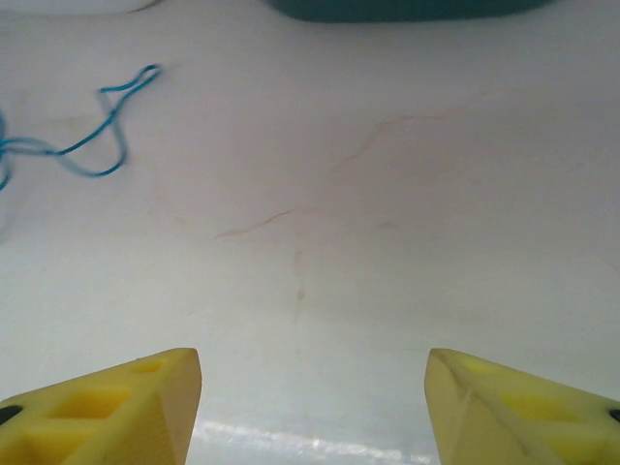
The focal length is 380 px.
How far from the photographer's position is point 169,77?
0.598 ft

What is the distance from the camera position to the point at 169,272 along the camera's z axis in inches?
6.89

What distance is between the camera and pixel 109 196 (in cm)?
18.7

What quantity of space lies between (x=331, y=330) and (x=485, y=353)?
0.187 feet

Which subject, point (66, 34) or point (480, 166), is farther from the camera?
point (66, 34)

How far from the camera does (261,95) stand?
0.168m

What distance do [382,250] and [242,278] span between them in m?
0.061

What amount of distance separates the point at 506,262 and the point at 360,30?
0.109 meters

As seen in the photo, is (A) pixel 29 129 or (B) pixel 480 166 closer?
(B) pixel 480 166

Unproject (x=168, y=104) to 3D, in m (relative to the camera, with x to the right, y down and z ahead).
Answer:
(-0.067, -0.061, 0.182)

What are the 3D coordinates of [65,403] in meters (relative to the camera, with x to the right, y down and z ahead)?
(-0.044, 0.031, 0.068)

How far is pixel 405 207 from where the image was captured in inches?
5.81

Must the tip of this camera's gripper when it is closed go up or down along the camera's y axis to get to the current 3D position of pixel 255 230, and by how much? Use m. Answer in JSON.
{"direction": "up", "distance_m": 0.035}

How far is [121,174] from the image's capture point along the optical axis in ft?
0.611

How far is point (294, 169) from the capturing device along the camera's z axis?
0.161 metres

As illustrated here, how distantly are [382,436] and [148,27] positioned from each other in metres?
0.214

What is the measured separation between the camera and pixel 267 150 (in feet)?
0.542

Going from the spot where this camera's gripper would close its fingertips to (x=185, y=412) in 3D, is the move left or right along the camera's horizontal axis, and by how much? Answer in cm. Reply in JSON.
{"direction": "left", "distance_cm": 2.9}

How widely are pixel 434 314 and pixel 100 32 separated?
213 mm

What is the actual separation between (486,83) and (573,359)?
103 mm

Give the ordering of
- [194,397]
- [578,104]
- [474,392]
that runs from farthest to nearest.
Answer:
[578,104] > [194,397] > [474,392]

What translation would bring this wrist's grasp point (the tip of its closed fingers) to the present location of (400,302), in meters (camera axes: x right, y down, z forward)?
(0.034, -0.007, 0.052)

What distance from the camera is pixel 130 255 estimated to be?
7.15 inches

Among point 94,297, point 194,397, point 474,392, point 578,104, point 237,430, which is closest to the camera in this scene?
point 474,392

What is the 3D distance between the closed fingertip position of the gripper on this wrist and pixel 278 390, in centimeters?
7.2

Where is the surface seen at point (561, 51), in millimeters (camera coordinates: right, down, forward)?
(91, -65, 136)

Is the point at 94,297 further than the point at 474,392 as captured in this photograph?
Yes
